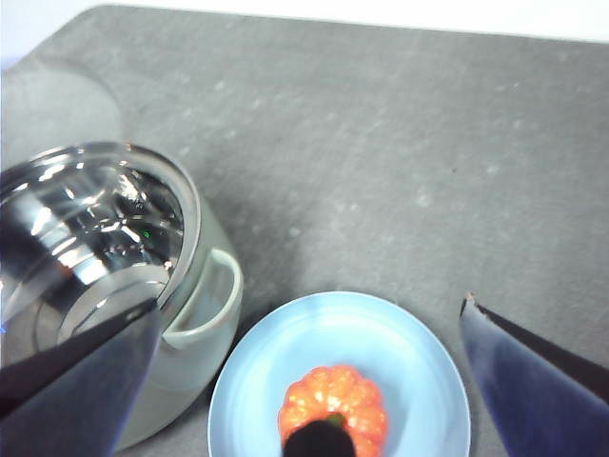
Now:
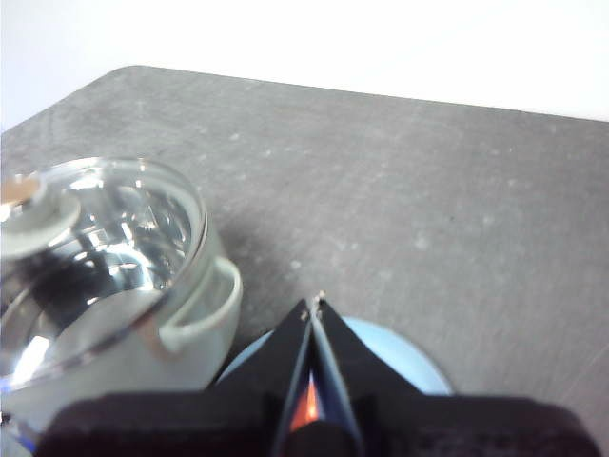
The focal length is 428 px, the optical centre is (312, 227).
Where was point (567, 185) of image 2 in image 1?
[577, 124]
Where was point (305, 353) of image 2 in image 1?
on the gripper
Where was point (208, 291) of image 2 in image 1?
[205, 286]
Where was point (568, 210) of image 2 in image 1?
[577, 154]
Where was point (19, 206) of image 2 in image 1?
out of view
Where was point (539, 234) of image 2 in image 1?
[545, 183]
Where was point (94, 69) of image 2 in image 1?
[61, 13]
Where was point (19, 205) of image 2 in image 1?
out of view
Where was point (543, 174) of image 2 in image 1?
[552, 112]
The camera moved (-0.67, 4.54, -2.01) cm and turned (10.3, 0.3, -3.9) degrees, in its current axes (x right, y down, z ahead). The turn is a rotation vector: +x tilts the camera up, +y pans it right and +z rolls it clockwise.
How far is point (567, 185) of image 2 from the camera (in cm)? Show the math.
Match in image 1: (577, 124)
Lens distortion: small
Corrected for the turn = (577, 124) rotated by (-10.3, -0.3, 3.9) degrees = (572, 221)
Shift in y = 221 − 185 = 36 px
Pixels from centre = 221 − 227 = -6 px
Depth = (focal length × move down − pixels from centre × move ahead) / shift = (428 × 4.54 − (-6) × (-2.01)) / 36 = (1943.12 − 12.06) / 36 = 1931.06 / 36 = 53.6 cm
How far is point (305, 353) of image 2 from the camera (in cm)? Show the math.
Match in image 1: it moves with the camera, so can't triangulate
Estimated depth ≈ 10.4 cm
